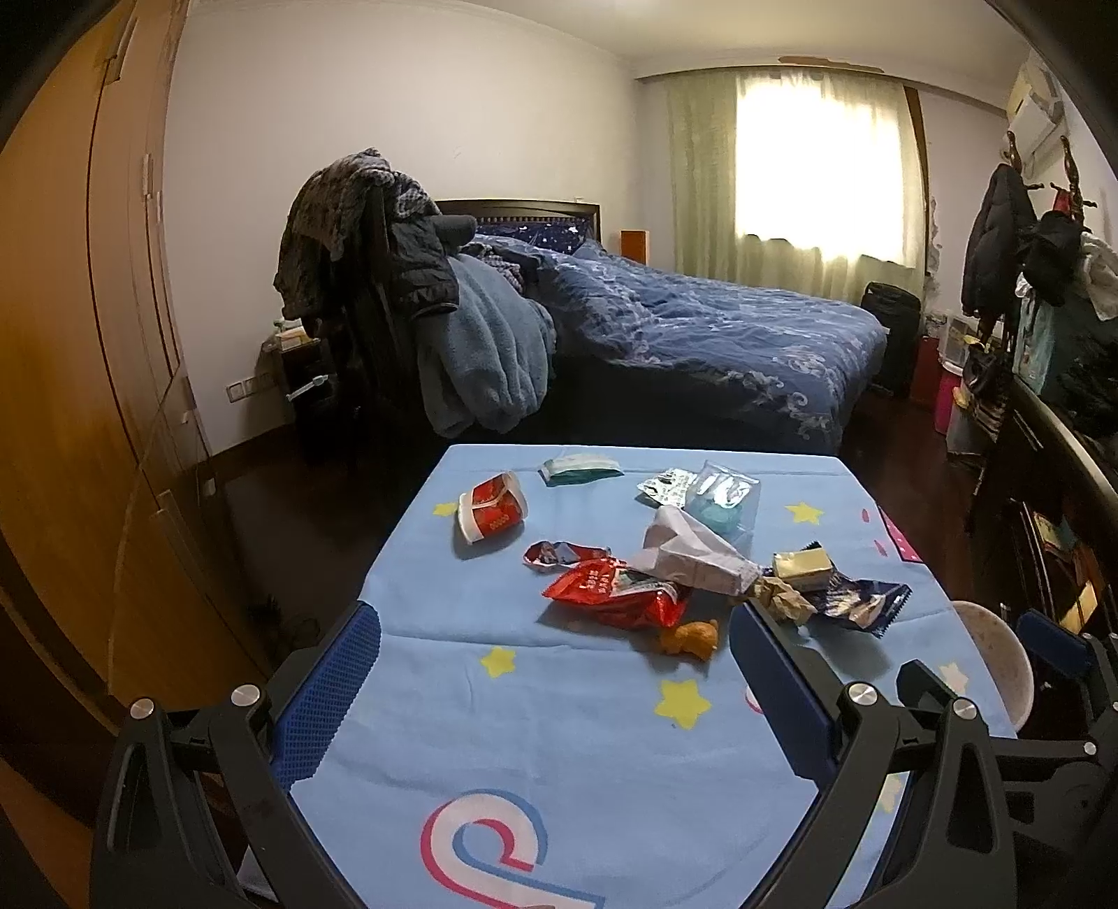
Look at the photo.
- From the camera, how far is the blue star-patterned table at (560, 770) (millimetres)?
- 216 millimetres
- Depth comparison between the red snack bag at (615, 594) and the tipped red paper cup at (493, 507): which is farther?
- the tipped red paper cup
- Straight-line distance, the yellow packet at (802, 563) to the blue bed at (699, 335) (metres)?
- 0.67 metres
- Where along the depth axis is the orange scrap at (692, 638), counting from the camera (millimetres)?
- 276 millimetres
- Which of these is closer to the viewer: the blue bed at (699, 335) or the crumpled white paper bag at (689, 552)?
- the crumpled white paper bag
